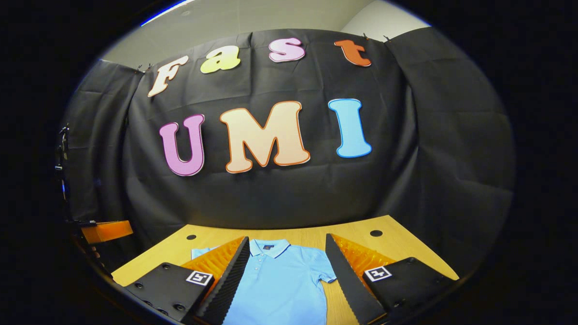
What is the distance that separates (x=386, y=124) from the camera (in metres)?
0.662

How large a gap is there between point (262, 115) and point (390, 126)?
0.643 m

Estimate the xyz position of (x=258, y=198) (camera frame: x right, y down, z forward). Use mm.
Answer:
(-130, 174, 639)

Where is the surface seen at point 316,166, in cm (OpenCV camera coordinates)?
(11.2, 1.7, 63.7)

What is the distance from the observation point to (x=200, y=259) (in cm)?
8.0

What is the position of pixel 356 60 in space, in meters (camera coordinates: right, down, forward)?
(0.404, -0.702, 0.675)

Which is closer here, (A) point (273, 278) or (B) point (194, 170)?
(A) point (273, 278)

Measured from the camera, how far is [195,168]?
1.971 ft

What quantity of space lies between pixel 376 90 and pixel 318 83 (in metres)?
0.335

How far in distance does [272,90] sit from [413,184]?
93.0cm

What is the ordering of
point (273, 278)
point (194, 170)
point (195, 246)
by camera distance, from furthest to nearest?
point (194, 170)
point (195, 246)
point (273, 278)

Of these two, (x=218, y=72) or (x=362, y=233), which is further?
(x=218, y=72)

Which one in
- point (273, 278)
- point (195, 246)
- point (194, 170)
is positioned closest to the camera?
point (273, 278)

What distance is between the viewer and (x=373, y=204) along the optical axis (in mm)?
667

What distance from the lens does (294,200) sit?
64.4 centimetres

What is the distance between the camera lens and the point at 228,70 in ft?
2.015

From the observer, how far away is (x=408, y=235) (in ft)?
1.346

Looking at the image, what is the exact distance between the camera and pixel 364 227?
1.842 ft

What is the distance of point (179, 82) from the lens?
1.835ft

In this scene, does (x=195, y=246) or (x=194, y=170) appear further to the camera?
(x=194, y=170)

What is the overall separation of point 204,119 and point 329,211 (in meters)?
0.740

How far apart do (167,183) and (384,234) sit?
1.013 m

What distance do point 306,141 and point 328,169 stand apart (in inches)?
6.38
